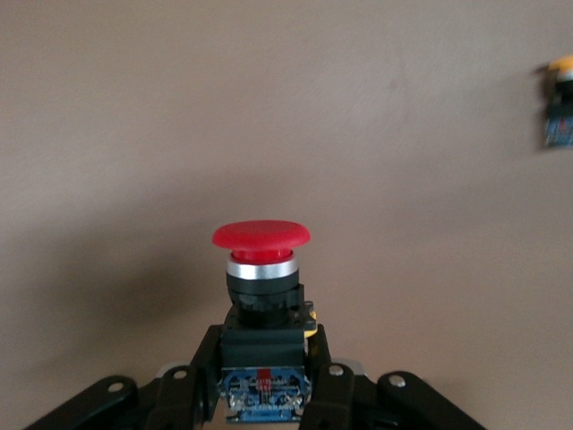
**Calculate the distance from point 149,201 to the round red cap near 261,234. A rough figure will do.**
Approximately 24 cm.

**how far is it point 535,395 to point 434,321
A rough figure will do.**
Approximately 16 cm.

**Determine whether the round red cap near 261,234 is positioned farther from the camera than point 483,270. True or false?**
False.

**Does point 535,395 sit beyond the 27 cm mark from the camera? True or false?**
True.

